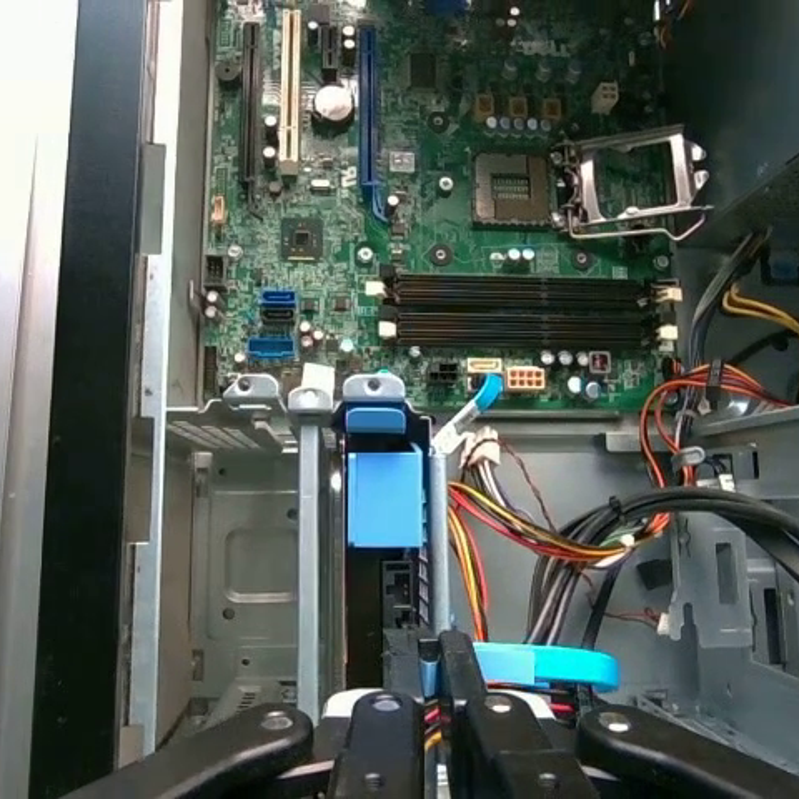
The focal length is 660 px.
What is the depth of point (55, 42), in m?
0.363
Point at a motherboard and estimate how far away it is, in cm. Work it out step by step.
Position in the image: (393, 178)
Edge pixels: (207, 205), (656, 205)
Span in pixels = 656 - 207 = 449 px
Real span ≈ 23.9 cm
Distance = focal length * real span / span in pixels = 660 * 23.9 / 449 = 35.1 cm
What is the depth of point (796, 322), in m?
0.300
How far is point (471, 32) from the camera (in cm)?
36.8
